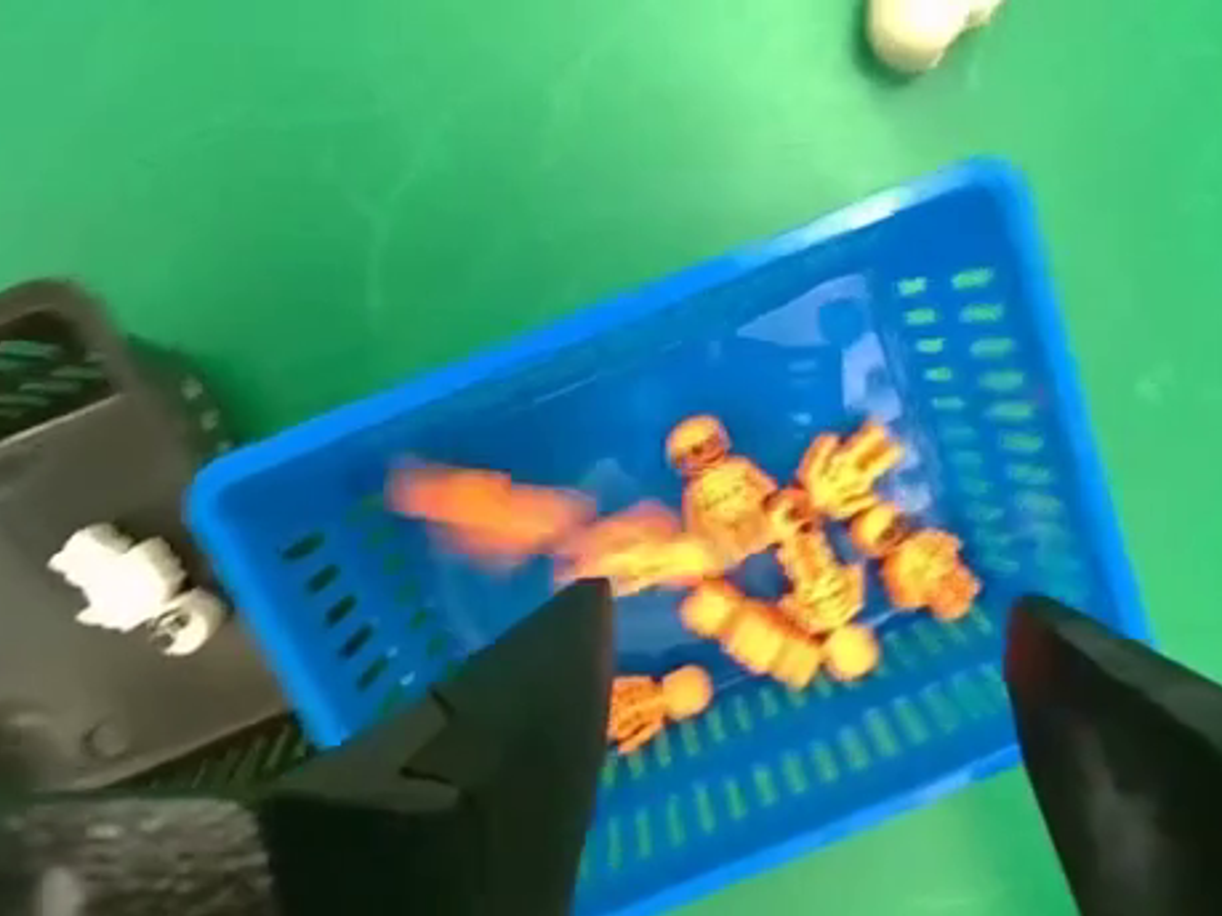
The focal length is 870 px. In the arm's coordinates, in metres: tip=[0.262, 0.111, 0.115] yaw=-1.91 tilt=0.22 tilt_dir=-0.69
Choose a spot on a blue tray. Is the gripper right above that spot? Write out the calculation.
Blue tray: pixel (991, 294)
Where the gripper would land: (750, 503)
Gap right in the image ≈ 0.042 m
Gap up in the image ≈ 0.046 m
Image right, in the arm's axes = (cos(yaw), sin(yaw)) = (cos(-1.91), sin(-1.91)) = (-0.333, -0.943)
Image up, in the arm's axes = (-sin(yaw), cos(yaw)) = (0.943, -0.333)
Move = gap right * image right + gap up * image up = 0.042 * (-0.333, -0.943) + 0.046 * (0.943, -0.333) = (0.029, -0.055) m
New position = tip + move = (0.262, 0.111) + (0.029, -0.055) = (0.291, 0.056) m
Distance to move = sqrt(0.029^2 + (-0.055)^2) = 0.062 m
Lined up (within 0.02 m)? 0.062 >= 0.02, so no
